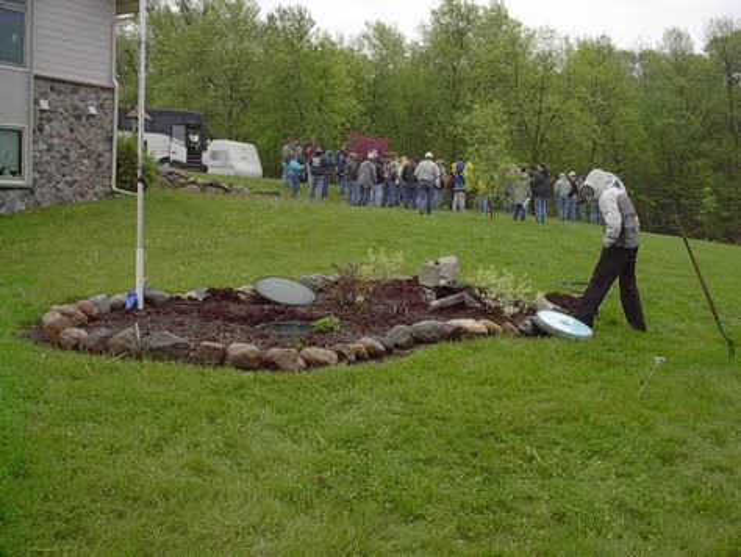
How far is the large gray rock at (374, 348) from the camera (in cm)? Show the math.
Opposite edges: (366, 336), (380, 357)
True span: about 21.8 cm
Span in pixels = sqrt((380 - 366)^2 + (357 - 336)^2) = 25 px
Focal length: about 790 px
Distance = focal length * true span / span in pixels = 790 * 21.8 / 25 = 688.9 cm
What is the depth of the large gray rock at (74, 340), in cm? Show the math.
Opposite edges: (58, 336), (88, 336)
True span: about 24.9 cm
Span in pixels = 88 - 58 = 30 px
Distance = focal length * true span / span in pixels = 790 * 24.9 / 30 = 655.7 cm
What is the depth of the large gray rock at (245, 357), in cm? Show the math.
Opposite edges: (225, 356), (262, 356)
True span: about 29.7 cm
Span in pixels = 262 - 225 = 37 px
Distance = focal length * true span / span in pixels = 790 * 29.7 / 37 = 634.1 cm
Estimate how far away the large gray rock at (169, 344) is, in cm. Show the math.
Opposite edges: (142, 343), (190, 347)
True span: about 38.9 cm
Span in pixels = sqrt((190 - 142)^2 + (347 - 343)^2) = 48 px
Distance = focal length * true span / span in pixels = 790 * 38.9 / 48 = 640.2 cm
